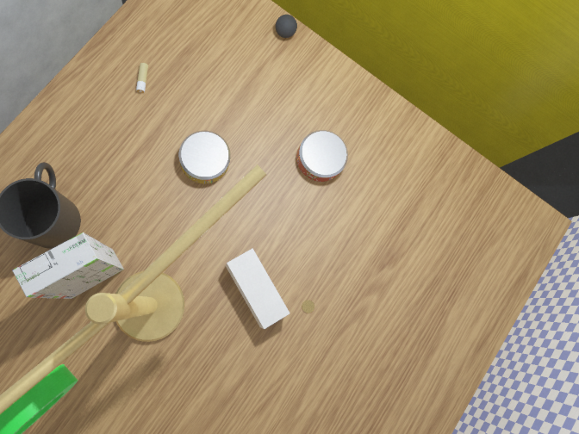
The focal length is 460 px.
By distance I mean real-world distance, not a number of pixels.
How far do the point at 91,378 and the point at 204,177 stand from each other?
1.173 feet

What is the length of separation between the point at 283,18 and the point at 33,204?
1.736 ft

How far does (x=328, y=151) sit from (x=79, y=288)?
45.2 centimetres

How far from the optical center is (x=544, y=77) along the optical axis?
42.79 inches

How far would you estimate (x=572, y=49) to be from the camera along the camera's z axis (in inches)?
38.99

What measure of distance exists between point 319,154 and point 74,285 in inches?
17.07

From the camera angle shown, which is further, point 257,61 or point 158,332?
point 257,61

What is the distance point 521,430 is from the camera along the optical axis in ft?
2.16

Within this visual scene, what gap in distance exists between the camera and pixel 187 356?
726 millimetres

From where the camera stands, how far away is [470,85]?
4.068 feet

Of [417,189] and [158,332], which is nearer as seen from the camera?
[158,332]

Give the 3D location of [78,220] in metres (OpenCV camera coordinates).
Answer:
(-0.337, 0.005, 0.721)

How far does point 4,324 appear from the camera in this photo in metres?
0.69

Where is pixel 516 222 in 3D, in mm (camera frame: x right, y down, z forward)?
(410, 10, 871)

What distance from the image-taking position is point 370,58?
4.526ft

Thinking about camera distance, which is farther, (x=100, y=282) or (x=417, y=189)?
(x=417, y=189)

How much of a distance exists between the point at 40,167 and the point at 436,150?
66.8 cm

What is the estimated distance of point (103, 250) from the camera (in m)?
0.63

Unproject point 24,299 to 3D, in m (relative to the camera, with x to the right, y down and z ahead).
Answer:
(-0.413, 0.128, 0.697)

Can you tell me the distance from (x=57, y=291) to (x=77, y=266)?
83 mm

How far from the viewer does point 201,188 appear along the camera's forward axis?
778 millimetres
